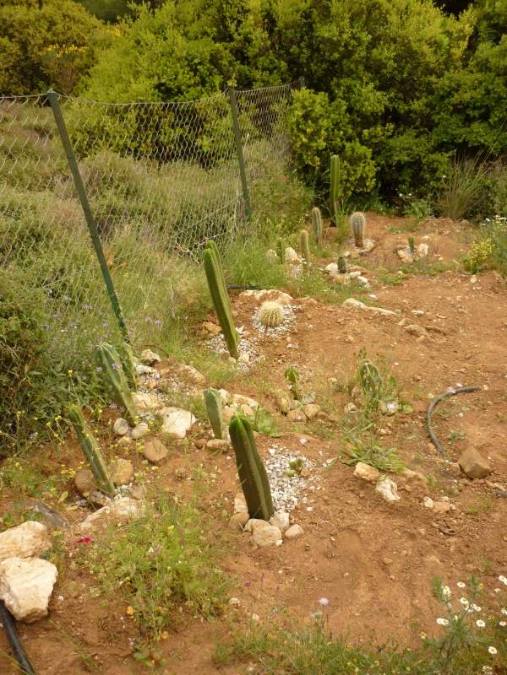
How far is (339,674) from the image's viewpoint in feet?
6.93

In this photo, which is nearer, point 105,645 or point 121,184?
point 105,645

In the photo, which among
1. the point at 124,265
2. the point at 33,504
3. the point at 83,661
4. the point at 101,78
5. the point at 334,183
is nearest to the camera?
the point at 83,661

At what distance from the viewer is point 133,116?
6430 mm

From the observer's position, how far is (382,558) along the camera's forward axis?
8.83 feet

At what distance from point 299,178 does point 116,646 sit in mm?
5941

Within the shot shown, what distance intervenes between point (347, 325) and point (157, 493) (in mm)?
2265

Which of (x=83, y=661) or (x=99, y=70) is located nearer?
(x=83, y=661)

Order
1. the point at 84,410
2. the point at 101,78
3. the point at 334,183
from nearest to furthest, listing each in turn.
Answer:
the point at 84,410 < the point at 334,183 < the point at 101,78

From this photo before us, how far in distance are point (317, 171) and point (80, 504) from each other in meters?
5.33

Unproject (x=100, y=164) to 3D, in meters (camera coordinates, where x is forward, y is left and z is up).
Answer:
(6.19, 1.62, 1.83)

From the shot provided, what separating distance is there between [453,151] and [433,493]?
16.6 ft

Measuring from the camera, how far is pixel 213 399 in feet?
10.5

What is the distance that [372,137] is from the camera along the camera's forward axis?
7.10 m

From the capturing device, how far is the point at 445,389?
398cm

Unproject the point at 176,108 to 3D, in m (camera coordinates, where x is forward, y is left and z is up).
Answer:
(6.96, 0.92, 2.73)

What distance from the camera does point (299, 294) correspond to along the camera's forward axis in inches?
207

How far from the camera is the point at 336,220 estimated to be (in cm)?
668

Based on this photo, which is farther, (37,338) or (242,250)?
(242,250)

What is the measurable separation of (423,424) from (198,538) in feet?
5.52

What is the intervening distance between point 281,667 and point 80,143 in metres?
6.28

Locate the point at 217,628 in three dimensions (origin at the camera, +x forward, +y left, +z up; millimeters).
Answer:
(2312, 142, -1152)

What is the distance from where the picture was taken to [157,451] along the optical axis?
10.6 ft
